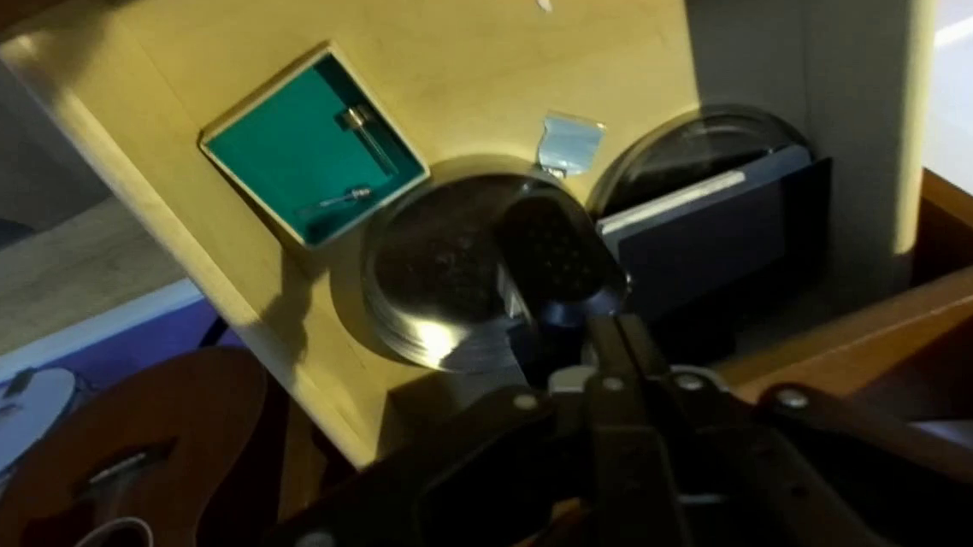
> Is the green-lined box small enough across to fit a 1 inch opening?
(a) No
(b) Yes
a
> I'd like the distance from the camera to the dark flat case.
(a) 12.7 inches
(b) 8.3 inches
a
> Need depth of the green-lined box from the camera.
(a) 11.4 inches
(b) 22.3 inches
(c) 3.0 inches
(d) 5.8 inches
a
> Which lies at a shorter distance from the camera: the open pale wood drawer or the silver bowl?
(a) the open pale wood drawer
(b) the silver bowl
a
